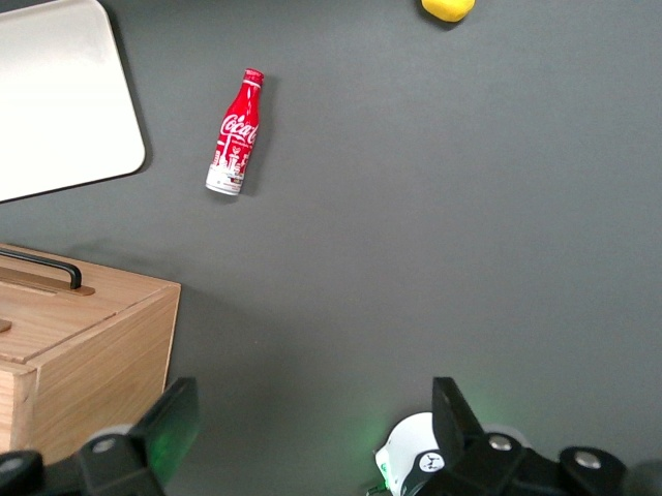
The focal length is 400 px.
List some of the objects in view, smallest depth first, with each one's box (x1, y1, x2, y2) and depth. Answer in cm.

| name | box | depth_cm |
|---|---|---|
| wooden box | [0, 244, 181, 463] | 41.9 |
| red coca-cola bottle | [206, 68, 264, 195] | 59.0 |
| white tray | [0, 0, 145, 202] | 63.6 |

